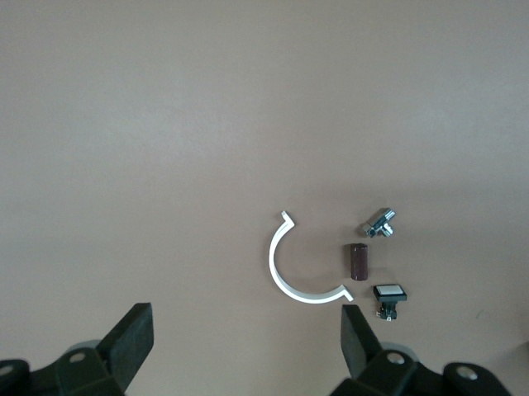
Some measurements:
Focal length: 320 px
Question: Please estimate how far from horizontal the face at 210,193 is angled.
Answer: 0°.

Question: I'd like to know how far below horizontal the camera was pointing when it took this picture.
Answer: 82°.

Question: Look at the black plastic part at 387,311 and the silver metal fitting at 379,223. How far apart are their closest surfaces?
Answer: 8 cm.

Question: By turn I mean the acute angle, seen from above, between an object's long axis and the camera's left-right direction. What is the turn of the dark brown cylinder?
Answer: 88°.

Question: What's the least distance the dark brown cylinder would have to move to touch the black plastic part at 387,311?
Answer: 3 cm.

